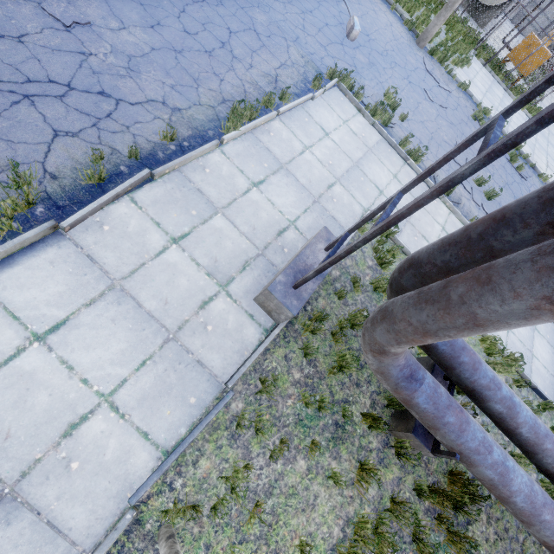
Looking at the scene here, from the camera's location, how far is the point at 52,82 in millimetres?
4277

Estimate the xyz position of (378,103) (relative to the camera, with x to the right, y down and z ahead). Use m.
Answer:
(2.92, -4.99, 7.96)

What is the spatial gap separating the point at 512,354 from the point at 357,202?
5.22m

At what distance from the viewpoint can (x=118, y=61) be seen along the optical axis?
4.96 m

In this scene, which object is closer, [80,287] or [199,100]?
[80,287]

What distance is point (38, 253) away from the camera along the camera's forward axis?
3.36 meters

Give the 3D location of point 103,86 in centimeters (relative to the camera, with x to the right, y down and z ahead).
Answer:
(-291, -321, 465)

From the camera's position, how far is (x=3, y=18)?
4.30 meters

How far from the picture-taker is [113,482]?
9.71ft

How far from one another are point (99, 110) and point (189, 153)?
1.50m

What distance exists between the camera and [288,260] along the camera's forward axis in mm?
5039

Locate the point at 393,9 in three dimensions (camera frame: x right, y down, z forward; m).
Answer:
(5.31, -12.23, 12.64)

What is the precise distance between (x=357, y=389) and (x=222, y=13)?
916 centimetres

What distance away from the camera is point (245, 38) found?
22.7 feet

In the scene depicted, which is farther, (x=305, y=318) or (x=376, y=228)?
(x=305, y=318)

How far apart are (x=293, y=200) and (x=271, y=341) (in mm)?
2906

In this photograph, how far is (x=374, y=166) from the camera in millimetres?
7395

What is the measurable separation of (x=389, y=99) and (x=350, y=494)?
33.7 ft

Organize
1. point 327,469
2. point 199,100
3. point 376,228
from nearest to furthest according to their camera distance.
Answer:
point 376,228, point 327,469, point 199,100

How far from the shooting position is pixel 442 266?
3.37 m

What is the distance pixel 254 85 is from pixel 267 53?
4.95 feet

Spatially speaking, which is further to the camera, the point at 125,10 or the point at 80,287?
the point at 125,10

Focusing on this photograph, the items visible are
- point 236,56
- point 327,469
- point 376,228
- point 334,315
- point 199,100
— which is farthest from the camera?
point 236,56
